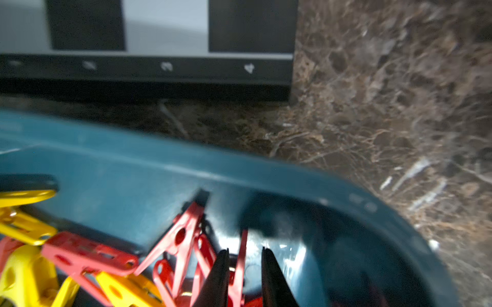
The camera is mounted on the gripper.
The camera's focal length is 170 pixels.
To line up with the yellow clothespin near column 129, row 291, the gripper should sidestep left.
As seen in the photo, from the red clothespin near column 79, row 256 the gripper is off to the right.
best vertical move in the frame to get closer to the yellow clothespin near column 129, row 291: down
